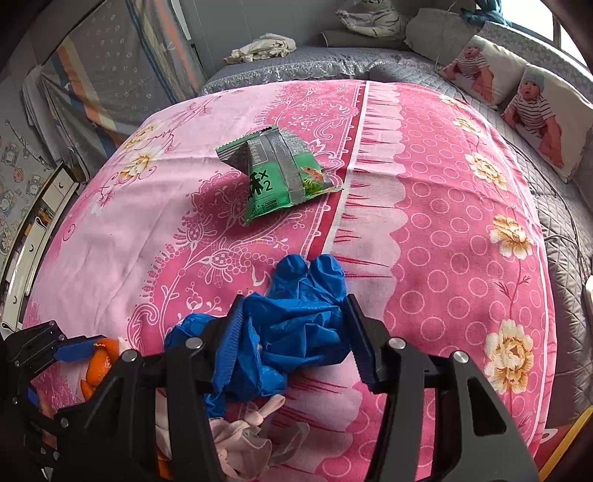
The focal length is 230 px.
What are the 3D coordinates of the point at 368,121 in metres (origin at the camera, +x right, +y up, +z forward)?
(0.081, 0.135, 0.222)

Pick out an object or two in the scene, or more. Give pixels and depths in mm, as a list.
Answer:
- crumpled blue glove (297, 323): 105 mm
- green snack wrapper (278, 174): 158 mm

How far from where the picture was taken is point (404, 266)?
0.128 m

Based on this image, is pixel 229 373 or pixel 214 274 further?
pixel 214 274

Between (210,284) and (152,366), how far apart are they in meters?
0.092

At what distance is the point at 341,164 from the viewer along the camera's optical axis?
0.189 meters

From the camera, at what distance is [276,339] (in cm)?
10.6

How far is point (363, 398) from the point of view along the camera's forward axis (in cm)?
9.4

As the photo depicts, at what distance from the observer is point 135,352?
6.2 centimetres

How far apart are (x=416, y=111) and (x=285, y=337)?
0.286 metres

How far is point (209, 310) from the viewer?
14.1cm

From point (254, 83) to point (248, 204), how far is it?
117.7 cm

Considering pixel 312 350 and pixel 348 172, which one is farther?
pixel 348 172

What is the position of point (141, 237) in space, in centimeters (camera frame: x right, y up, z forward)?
(-15.5, 0.4, 19.0)

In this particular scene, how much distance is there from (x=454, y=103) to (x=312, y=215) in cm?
29.9

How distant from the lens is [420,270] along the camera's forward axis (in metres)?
0.123

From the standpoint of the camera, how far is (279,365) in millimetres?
101

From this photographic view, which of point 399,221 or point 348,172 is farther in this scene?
point 348,172
